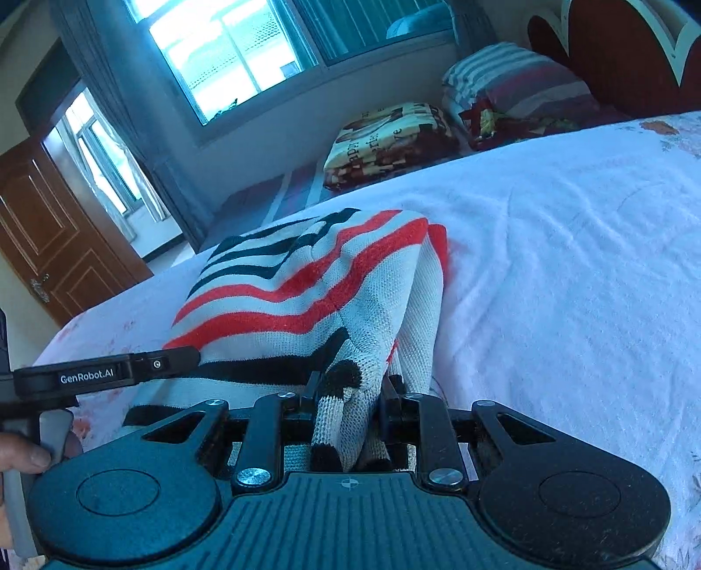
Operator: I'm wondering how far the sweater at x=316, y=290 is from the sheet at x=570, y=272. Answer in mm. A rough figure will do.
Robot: Somewhere around 172 millimetres.
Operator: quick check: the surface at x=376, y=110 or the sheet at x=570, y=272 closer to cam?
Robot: The sheet at x=570, y=272, it seems.
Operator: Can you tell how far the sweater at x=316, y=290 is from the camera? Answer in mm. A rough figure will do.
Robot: Somewhere near 209 millimetres.
